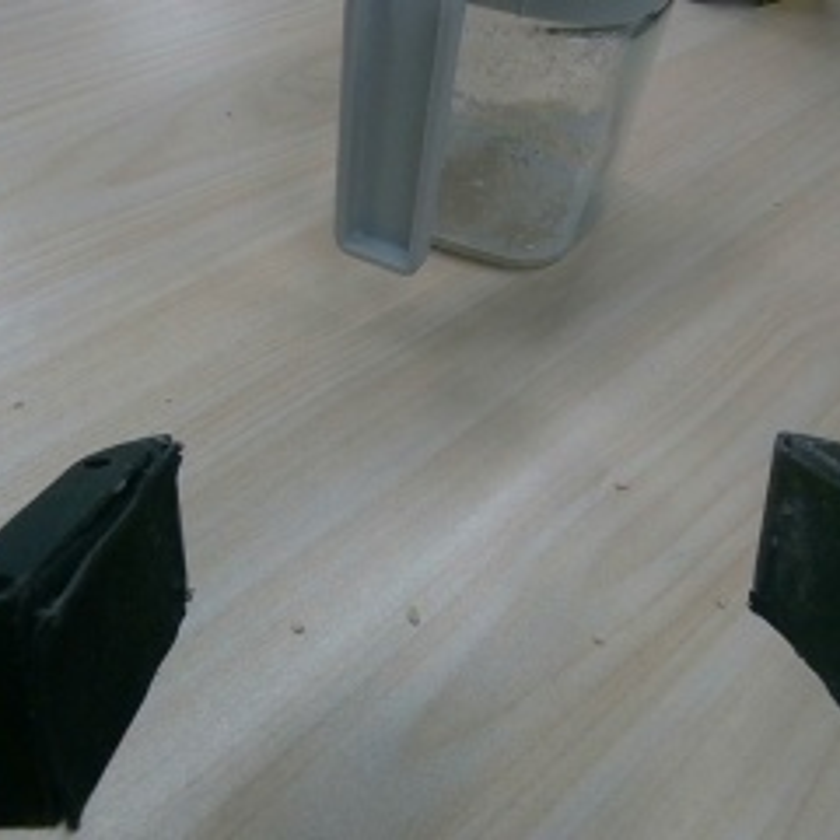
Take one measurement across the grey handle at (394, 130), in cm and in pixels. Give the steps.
True size ≈ 2.3 cm
Edge pixels: (340, 123), (444, 138)
Apparent size = √((444 - 340)² + (138 - 123)²) = 105 px
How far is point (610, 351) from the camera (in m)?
0.20
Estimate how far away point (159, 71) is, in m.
0.28
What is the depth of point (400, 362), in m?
0.19
